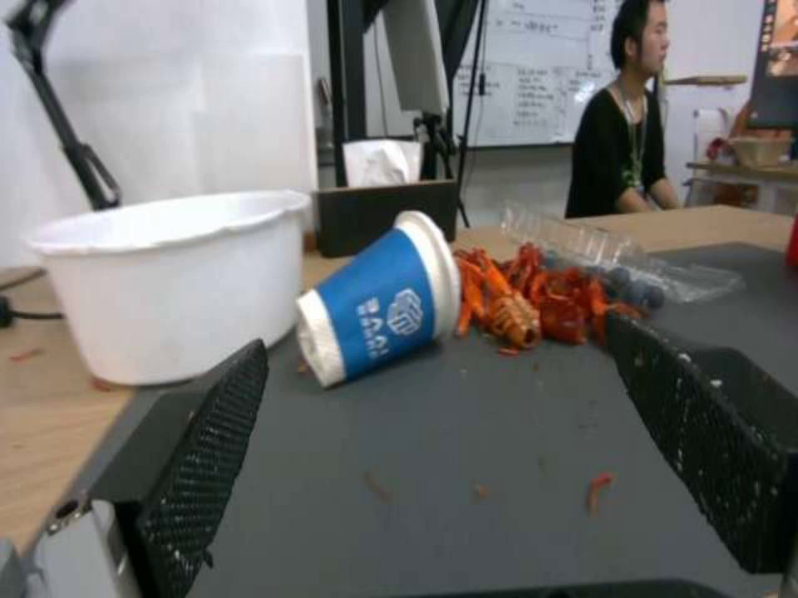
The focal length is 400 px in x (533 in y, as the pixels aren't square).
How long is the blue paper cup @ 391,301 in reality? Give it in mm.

134 millimeters

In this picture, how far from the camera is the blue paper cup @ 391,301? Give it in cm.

31.4 centimeters

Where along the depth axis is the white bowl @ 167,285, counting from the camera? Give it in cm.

29.8 centimeters

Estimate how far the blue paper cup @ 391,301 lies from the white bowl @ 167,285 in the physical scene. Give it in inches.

6.6 inches

